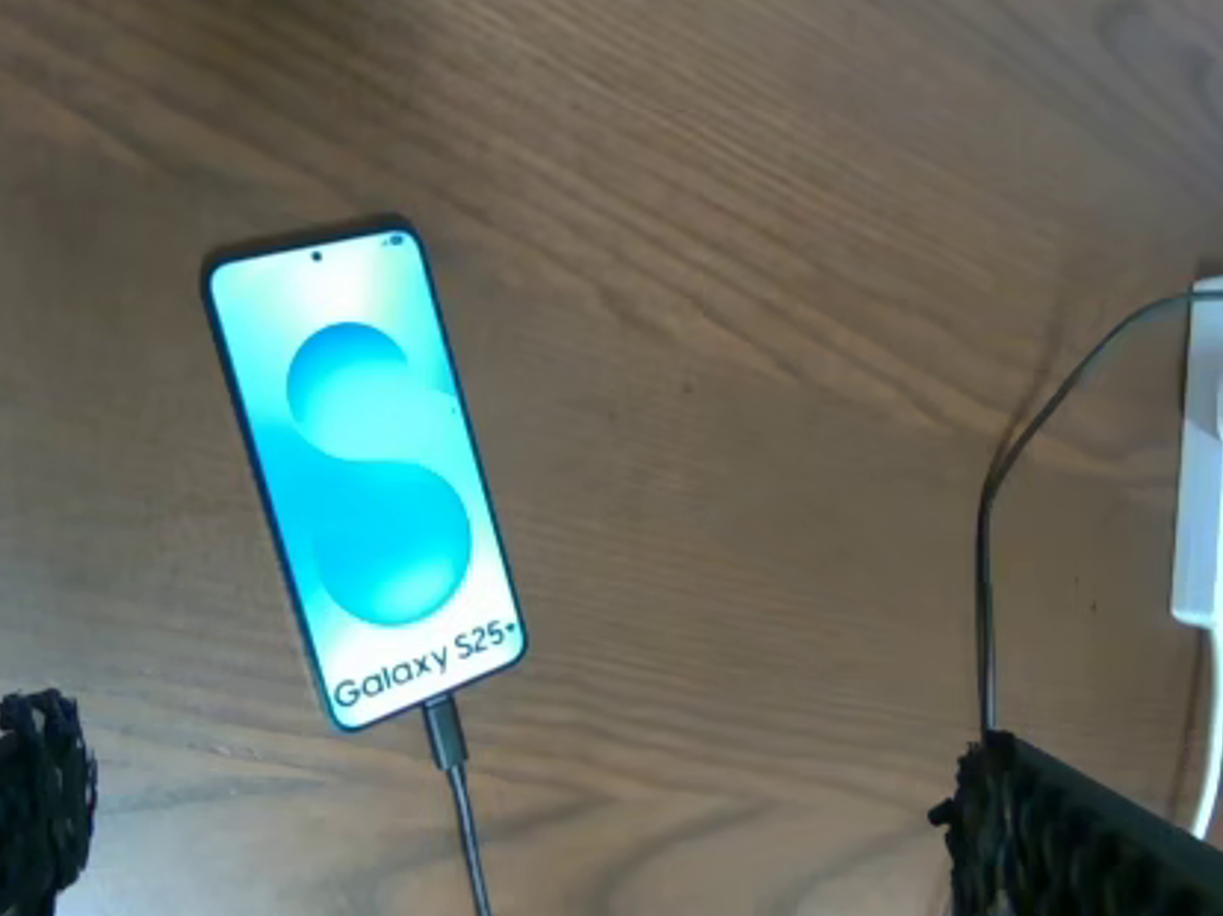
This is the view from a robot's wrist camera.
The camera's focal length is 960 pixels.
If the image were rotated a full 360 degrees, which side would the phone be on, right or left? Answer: left
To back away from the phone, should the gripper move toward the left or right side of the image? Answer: right
